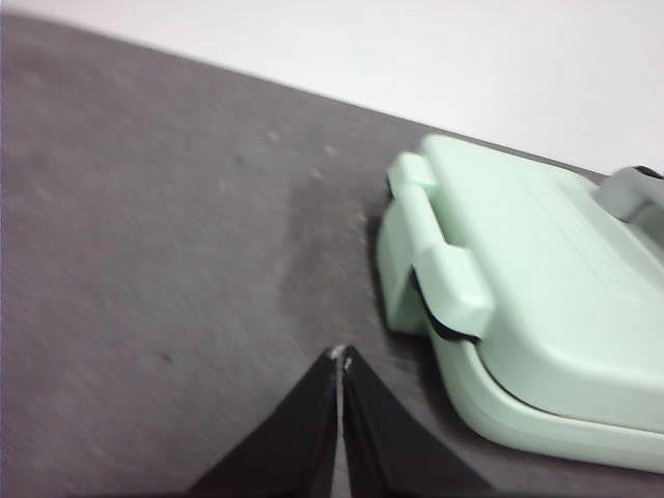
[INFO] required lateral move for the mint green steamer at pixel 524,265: Right.
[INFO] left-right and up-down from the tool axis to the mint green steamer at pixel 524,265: Right by 0.097 meters and down by 0.025 meters.
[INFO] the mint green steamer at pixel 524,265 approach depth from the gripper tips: 0.127 meters.
